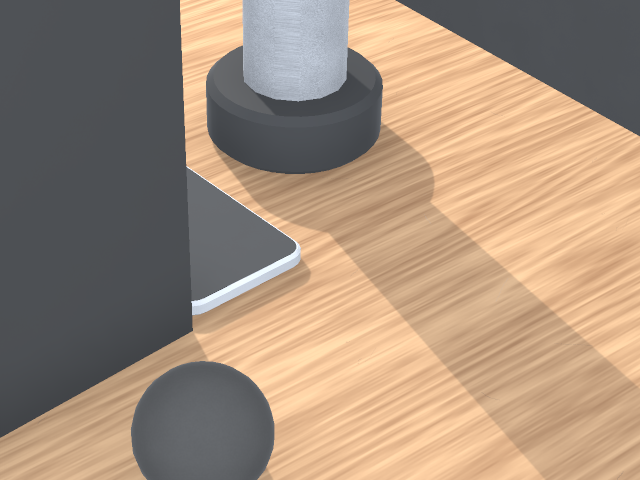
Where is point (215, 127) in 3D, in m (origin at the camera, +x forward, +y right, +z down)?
(0.745, -0.055, -0.060)

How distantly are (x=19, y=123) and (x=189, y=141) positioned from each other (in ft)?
0.844

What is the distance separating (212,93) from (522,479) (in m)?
0.284

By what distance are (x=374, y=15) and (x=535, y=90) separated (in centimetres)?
12.8

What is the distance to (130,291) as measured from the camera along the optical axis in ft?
1.936

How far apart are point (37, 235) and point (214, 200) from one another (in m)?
0.174

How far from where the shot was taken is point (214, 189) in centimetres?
70.9

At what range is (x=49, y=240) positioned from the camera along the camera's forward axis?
544 millimetres

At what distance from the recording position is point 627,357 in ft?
2.046

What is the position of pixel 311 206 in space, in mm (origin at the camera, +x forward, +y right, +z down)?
(714, -4, -17)

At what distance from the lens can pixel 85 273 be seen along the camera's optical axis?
56.6 centimetres

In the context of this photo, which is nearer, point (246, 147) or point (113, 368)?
point (113, 368)

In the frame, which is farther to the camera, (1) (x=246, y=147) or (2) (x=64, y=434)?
(1) (x=246, y=147)

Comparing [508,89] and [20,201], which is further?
[508,89]

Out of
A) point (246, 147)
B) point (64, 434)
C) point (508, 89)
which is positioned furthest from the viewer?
point (508, 89)

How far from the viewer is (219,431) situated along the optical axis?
513 mm

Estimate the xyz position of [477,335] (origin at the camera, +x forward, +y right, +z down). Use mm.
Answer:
(634, 71, 43)

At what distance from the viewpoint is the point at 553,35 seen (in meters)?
0.924

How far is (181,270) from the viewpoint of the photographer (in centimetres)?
60.7

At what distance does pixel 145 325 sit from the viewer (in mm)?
607

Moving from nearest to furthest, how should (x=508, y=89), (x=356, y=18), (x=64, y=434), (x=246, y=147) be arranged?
(x=64, y=434) < (x=246, y=147) < (x=508, y=89) < (x=356, y=18)

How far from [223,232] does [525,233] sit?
0.493 feet

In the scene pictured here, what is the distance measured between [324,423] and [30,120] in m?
0.177
